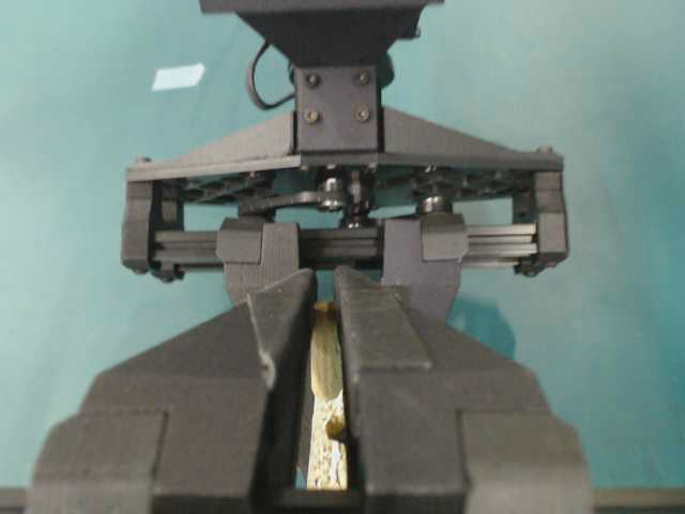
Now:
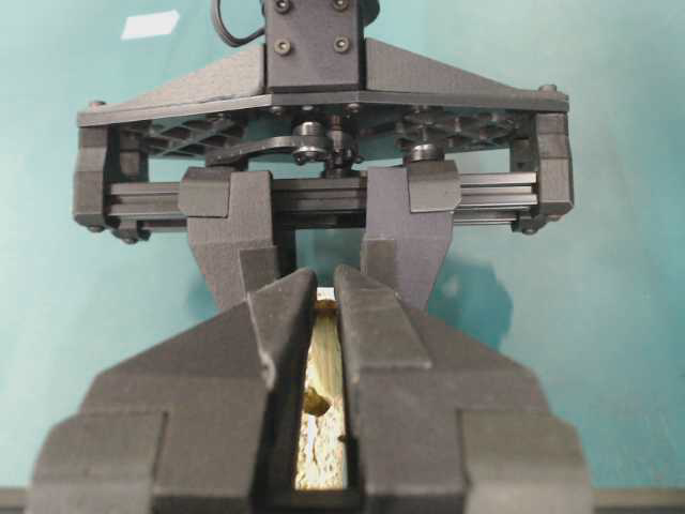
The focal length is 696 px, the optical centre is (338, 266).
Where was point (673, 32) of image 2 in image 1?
[662, 89]
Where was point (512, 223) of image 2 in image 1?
[514, 267]
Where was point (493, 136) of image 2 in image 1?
[497, 189]
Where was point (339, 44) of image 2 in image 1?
[361, 114]
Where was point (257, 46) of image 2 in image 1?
[287, 113]
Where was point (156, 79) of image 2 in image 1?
[185, 129]
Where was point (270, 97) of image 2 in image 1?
[299, 159]
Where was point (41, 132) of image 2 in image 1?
[79, 177]
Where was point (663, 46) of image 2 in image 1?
[653, 102]
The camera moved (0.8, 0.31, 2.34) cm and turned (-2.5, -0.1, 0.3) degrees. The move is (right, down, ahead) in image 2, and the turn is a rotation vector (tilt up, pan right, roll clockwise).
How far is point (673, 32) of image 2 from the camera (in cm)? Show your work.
Same point in image 1: (662, 89)
Lens distortion: small
Corrected for the turn = (662, 89) rotated by (2.5, 0.1, -0.3) degrees = (666, 54)
Shift in y = 54 − 32 = 22 px
Pixels from centre = 54 − 266 = -212 px
Depth = (focal length × move down − pixels from centre × move ahead) / shift = (696 × 0.31 − (-212) × 2.34) / 22 = (215.76 − (-496.08)) / 22 = 711.84 / 22 = 32.4 cm
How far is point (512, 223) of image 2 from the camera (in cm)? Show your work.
Same point in image 1: (514, 267)
Lens distortion: small
Corrected for the turn = (514, 267) rotated by (2.5, 0.1, -0.3) degrees = (515, 236)
Shift in y = 236 − 223 = 13 px
Pixels from centre = 236 − 266 = -30 px
Depth = (focal length × move down − pixels from centre × move ahead) / shift = (696 × 0.31 − (-30) × 2.34) / 13 = (215.76 − (-70.2)) / 13 = 285.96 / 13 = 22.0 cm
